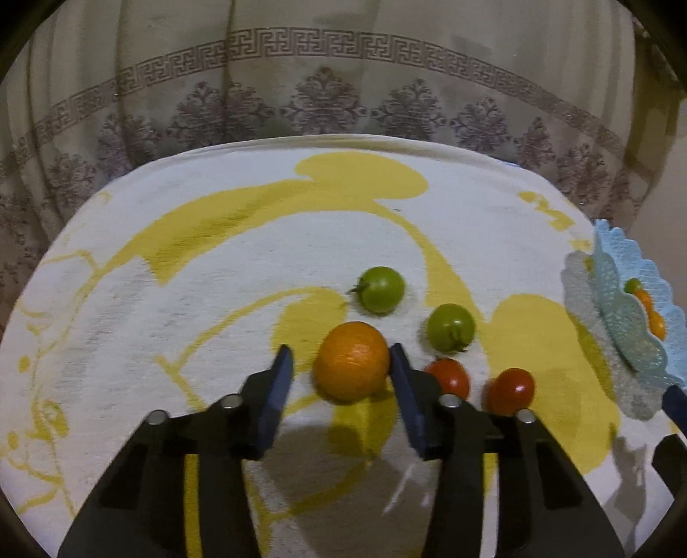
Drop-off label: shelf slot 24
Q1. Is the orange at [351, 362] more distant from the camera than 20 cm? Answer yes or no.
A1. No.

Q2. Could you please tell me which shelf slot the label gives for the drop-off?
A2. The label gives shelf slot 24.

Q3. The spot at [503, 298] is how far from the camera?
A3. Roughly 17.5 cm from the viewpoint.

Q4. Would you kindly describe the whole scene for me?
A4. A dark gripper is closing around an orange fruit on a white cloth with a yellow pattern, with two green and two red small round fruits close by. A light blue bowl with a scalloped rim sits at the right, holding a few small fruits. Behind the surface hangs a pale curtain with a decorative border.

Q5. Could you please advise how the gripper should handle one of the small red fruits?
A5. Close the gripper slowly and squeeze lightly, since the small red fruit could bruise or split.

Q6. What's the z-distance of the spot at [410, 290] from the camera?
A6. It's about 17.7 cm away.

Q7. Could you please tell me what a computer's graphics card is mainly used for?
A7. Rendering images and video

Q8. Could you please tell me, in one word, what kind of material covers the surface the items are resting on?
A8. Fabric

